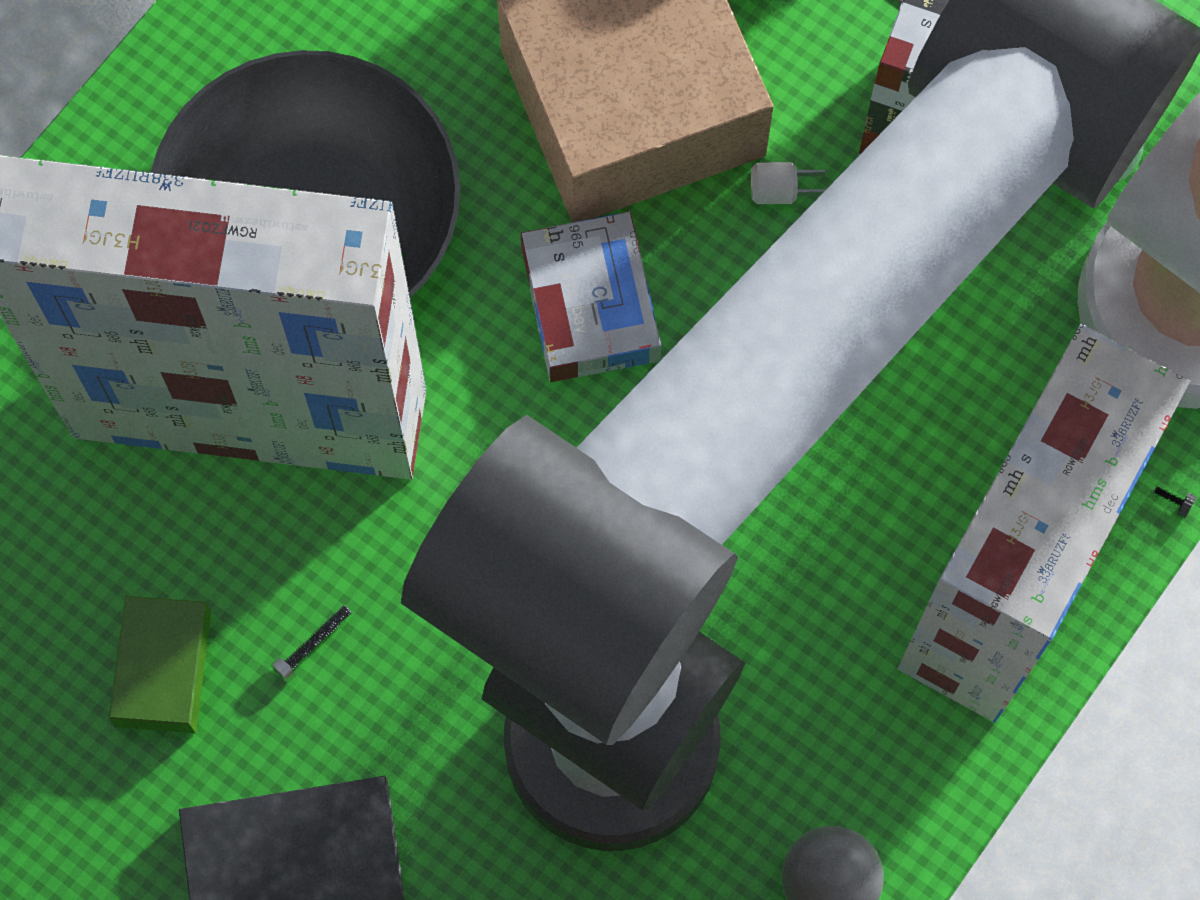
Estimate the distance from the camera to the ball at [832, 867].
[A] 5 ft
[B] 10 ft
Answer: [A] 5 ft
How much greater is the camera distance to the spot at [665, 108] than to the spot at [189, 262]? Roughly is fine.
Answer: 1 ft.
Is the box at [590, 297] more remote from the camera than the spot at [436, 622]?
[A] No
[B] Yes
Answer: [B] Yes
Assess if the spot at [574, 632] is at a larger distance from the camera than the spot at [265, 358].
[A] Yes
[B] No
Answer: [B] No
Compute the depth of the bolt at [309, 645] in camera coordinates.
[A] 9 ft
[B] 5 ft
Answer: [B] 5 ft
Tell me the distance between the camera and the spot at [122, 819].
[A] 14 ft
[B] 22 ft
[C] 5 ft
[D] 8 ft
Answer: [C] 5 ft
How far from the camera would you say the spot at [750, 674] is?
[A] 5 ft
[B] 23 ft
[C] 11 ft
[D] 47 ft
Answer: [A] 5 ft
